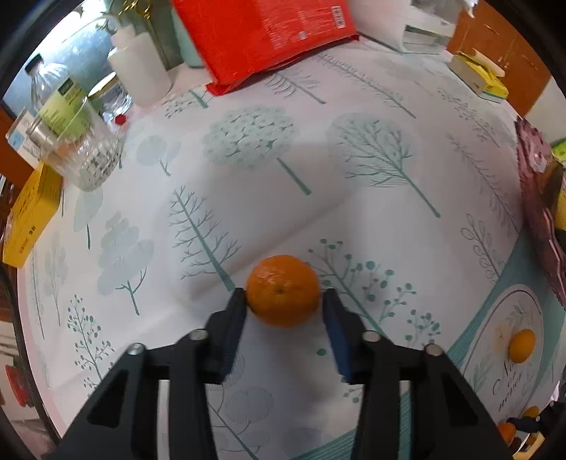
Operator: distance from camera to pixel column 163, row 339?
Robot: 12.8 cm
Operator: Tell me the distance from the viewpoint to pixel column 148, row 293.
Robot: 13.9 cm
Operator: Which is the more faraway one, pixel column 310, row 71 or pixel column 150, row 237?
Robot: pixel column 310, row 71
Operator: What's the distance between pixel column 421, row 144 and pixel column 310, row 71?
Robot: 16.2 cm
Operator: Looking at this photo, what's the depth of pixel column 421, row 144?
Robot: 17.0 cm
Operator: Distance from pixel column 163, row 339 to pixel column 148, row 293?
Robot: 3.6 cm
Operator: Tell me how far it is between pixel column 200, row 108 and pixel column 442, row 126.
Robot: 28.3 cm
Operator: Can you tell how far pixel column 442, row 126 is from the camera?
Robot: 17.9 cm
